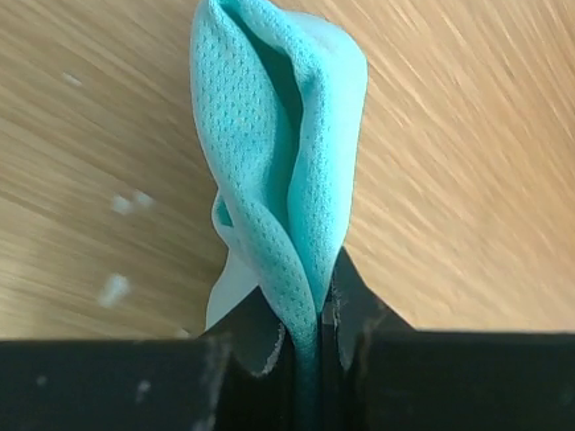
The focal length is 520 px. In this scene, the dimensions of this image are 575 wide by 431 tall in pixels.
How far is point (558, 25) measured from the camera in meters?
0.46

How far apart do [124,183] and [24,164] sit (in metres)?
0.04

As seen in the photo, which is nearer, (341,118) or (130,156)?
(341,118)

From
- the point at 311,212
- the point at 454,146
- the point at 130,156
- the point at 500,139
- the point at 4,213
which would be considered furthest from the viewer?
the point at 500,139

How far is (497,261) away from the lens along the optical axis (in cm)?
45.9

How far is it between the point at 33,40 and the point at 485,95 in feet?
1.08

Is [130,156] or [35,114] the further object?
[130,156]

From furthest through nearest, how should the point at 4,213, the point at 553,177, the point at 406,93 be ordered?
the point at 553,177 → the point at 406,93 → the point at 4,213

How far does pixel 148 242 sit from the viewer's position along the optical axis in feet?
0.84

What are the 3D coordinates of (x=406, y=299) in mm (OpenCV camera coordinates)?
(90, 63, 387)

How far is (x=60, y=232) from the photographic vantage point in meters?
0.23

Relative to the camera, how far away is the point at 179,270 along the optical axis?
0.886 ft

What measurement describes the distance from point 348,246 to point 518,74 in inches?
9.26

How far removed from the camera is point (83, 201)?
9.30 inches

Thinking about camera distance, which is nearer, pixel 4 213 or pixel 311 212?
pixel 311 212

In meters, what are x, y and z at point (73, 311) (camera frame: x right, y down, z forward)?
(-0.096, 0.043, 0.242)

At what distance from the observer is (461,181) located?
0.41 metres

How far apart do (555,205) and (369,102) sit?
29.4 centimetres

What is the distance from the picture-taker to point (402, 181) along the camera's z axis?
1.190 feet

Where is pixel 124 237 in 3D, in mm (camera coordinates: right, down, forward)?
(-76, 10, 250)

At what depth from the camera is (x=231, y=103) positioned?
0.10 m

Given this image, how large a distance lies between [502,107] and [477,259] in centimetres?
13.2

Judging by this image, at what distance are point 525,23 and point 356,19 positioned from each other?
20.5 cm
